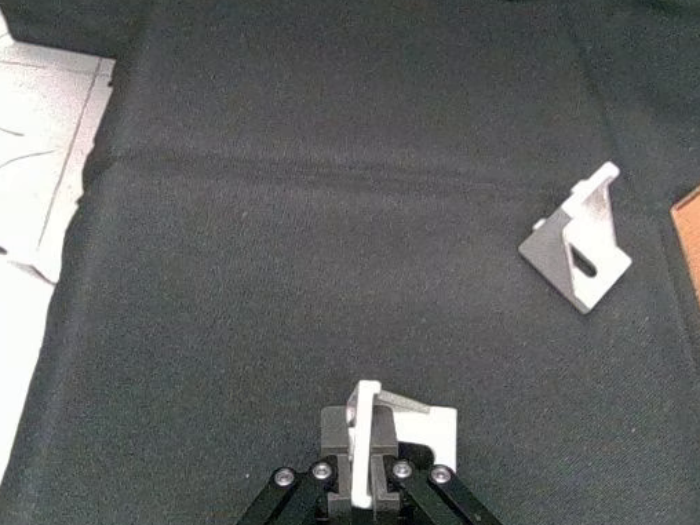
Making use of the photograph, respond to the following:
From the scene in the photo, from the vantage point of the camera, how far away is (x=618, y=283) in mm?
259

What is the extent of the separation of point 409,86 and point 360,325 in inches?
5.33

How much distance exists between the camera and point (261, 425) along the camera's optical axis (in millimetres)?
200

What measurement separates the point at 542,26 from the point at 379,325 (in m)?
0.221

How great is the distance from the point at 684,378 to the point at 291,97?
21.8cm

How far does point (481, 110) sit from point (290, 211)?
0.398ft

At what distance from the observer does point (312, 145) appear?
0.255 metres

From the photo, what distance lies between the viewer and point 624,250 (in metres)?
0.267

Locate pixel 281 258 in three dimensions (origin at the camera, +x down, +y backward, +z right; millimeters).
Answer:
(-2, -228, -29)

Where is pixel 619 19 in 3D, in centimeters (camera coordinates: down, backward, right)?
(-15.3, -34.3, 16.9)

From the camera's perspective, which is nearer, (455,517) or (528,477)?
(455,517)

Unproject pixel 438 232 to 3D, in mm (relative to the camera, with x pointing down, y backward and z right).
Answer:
(-14, -249, 40)

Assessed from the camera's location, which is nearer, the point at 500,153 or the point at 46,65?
the point at 500,153

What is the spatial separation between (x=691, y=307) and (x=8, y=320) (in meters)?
0.985

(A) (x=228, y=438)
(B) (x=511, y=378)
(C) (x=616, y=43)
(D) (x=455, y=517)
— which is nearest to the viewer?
(D) (x=455, y=517)

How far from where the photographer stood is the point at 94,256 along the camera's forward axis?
0.696 ft

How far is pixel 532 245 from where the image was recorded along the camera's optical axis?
231 mm

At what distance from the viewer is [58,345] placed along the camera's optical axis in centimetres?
19.6

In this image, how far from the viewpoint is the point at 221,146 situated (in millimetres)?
244

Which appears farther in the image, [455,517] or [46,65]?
[46,65]

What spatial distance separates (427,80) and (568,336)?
5.77 inches

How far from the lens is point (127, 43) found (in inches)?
10.43

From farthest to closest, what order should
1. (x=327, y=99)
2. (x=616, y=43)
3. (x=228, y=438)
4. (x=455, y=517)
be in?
(x=616, y=43)
(x=327, y=99)
(x=228, y=438)
(x=455, y=517)
